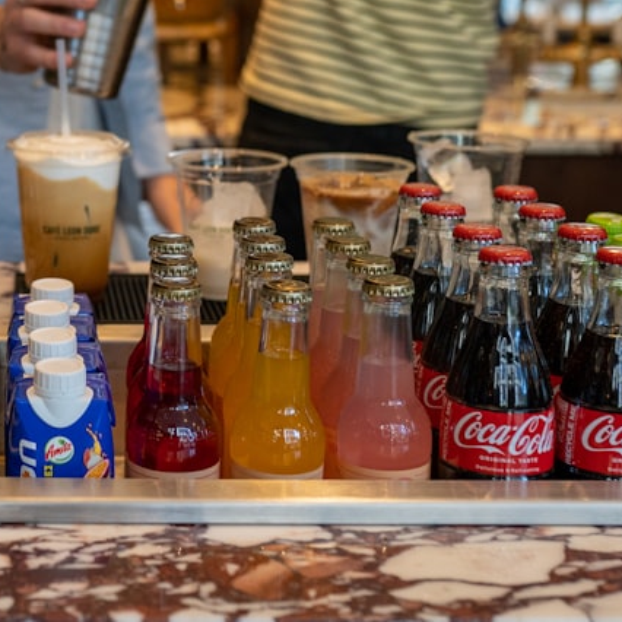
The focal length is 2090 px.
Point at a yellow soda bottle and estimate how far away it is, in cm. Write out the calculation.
Pixel: (279, 394)
Edge pixels: (273, 478), (288, 279)
Size in pixels = sqrt((288 - 273)^2 + (478 - 279)^2) = 200 px
True size: about 12.0 cm
Depth = focal length * true size / size in pixels = 2090 * 12.0 / 200 = 125.4 cm
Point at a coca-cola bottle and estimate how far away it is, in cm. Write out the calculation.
Pixel: (451, 323)
Edge pixels: (434, 466), (475, 224)
Size in pixels = sqrt((475 - 434)^2 + (466 - 224)^2) = 245 px
True size: about 15.4 cm
Depth = focal length * true size / size in pixels = 2090 * 15.4 / 245 = 131.4 cm
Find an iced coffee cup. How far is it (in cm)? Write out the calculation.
Pixel: (69, 203)
Edge pixels: (66, 133), (79, 291)
Size in pixels = sqrt((79 - 66)^2 + (291 - 133)^2) = 159 px
True size: about 12.1 cm
Depth = focal length * true size / size in pixels = 2090 * 12.1 / 159 = 159.1 cm
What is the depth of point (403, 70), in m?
2.248
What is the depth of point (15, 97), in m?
2.086
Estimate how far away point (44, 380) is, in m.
1.221
